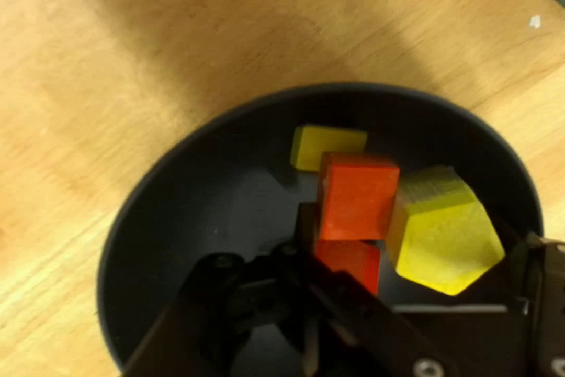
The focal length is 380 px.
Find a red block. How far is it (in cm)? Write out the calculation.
Position in the image: (358, 181)
Edges: (318, 195), (393, 199)
Size in the image = sqrt((393 - 318)^2 + (199 - 195)^2) = 75 px
Physical size ≈ 2.8 cm
Distance from the camera = focal length * physical size / size in the image = 380 * 2.8 / 75 = 14.2 cm
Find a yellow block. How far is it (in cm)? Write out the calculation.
Position in the image: (444, 246)
Edges: (389, 254), (484, 209)
Size in the image = sqrt((484 - 389)^2 + (254 - 209)^2) = 105 px
Physical size ≈ 3.7 cm
Distance from the camera = focal length * physical size / size in the image = 380 * 3.7 / 105 = 13.4 cm
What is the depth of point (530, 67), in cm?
19.3
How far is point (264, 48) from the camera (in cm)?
16.5
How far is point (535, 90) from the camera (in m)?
0.20
